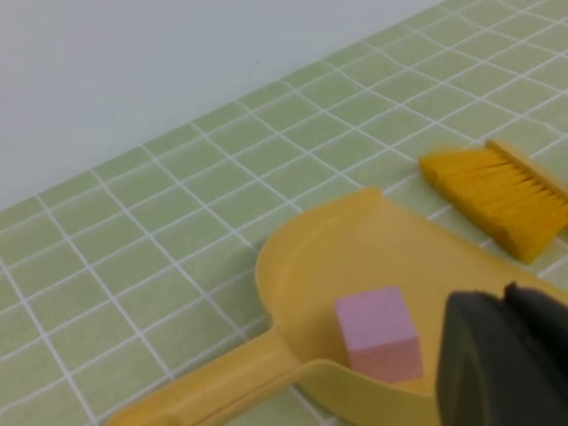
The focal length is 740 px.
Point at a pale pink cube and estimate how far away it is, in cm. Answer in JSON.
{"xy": [376, 321], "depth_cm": 39.1}
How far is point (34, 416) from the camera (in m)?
0.42
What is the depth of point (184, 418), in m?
0.33
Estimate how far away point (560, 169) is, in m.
0.51
